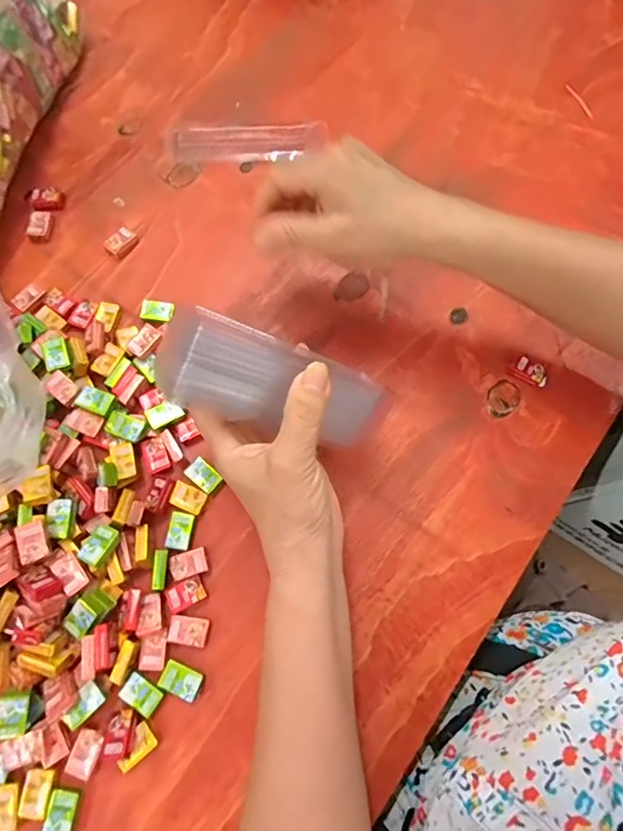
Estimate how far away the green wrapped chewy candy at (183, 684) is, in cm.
29.7
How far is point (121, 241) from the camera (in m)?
0.40
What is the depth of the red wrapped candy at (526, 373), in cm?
37.0
